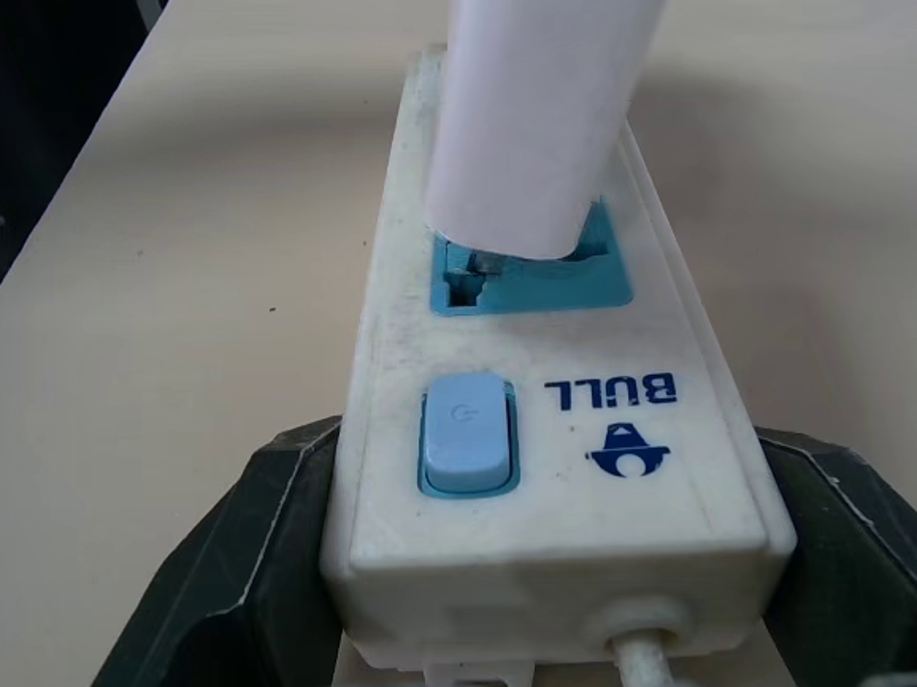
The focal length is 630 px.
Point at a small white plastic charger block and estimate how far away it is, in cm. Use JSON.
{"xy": [644, 522], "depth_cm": 7.0}
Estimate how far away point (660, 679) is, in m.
0.071
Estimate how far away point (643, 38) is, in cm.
6.2
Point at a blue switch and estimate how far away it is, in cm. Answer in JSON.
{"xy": [468, 452], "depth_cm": 7.4}
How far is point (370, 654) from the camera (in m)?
0.081
